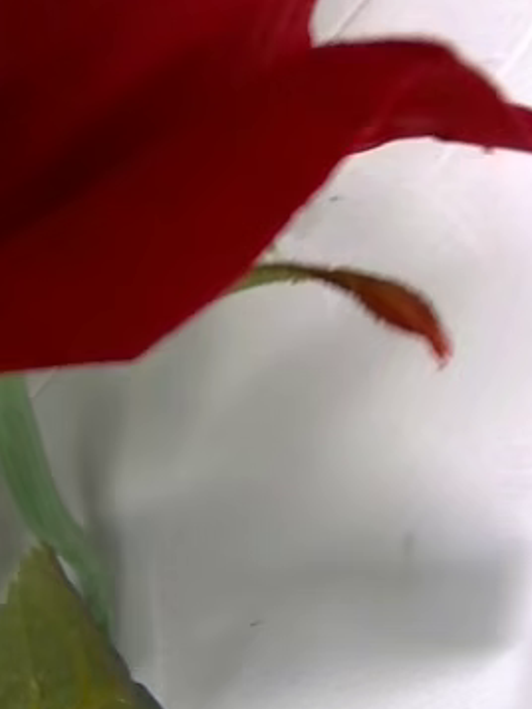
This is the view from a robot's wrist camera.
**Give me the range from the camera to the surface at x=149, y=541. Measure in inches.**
I'd say 4 inches.

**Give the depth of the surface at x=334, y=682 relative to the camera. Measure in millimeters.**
122 millimeters.

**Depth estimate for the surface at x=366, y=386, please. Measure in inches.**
Looks like 4 inches.

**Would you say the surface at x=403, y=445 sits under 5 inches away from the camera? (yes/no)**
yes

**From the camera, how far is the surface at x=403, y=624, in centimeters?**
Depth: 12 centimeters.

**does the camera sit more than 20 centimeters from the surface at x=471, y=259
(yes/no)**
no

